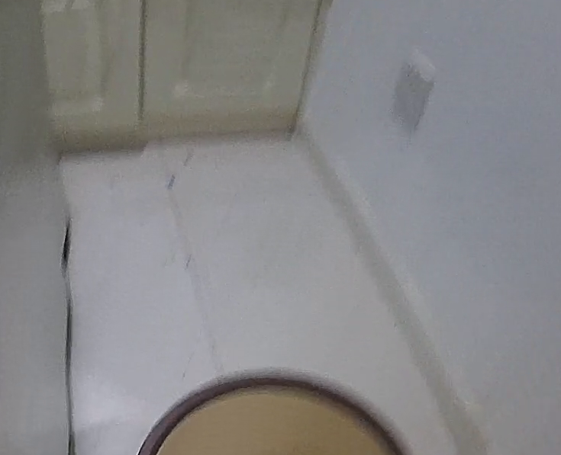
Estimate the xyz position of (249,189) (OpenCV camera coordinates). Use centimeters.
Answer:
(-6.1, -7.6, 114.1)

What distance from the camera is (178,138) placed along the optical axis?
48.28 inches

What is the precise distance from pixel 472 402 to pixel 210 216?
0.570 meters

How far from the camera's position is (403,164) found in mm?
902

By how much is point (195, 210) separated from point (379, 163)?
1.139 ft

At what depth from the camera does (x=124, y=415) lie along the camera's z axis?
724 mm

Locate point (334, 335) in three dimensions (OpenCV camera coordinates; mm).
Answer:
(85, 169, 889)

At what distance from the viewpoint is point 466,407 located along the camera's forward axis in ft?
2.456

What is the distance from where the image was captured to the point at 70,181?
1.092 metres

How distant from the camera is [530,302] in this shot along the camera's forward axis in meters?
0.637

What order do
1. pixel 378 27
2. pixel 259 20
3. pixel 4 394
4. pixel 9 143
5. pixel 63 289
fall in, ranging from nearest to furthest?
pixel 4 394 → pixel 9 143 → pixel 63 289 → pixel 378 27 → pixel 259 20

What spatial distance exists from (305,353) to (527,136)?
0.454m

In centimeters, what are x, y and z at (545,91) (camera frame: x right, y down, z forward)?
(29.4, -16.7, 59.5)

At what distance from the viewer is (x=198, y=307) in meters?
0.889

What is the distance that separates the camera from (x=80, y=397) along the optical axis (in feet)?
2.407

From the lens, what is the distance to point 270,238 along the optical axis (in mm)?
1037

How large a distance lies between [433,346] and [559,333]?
26.1cm

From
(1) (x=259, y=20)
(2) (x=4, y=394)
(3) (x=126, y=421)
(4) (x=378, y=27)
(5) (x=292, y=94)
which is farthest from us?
(5) (x=292, y=94)

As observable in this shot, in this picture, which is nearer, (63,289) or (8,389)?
(8,389)

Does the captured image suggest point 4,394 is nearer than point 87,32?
Yes

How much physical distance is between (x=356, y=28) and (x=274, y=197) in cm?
36.5

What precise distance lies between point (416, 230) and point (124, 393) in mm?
496

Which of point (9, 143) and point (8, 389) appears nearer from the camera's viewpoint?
point (8, 389)
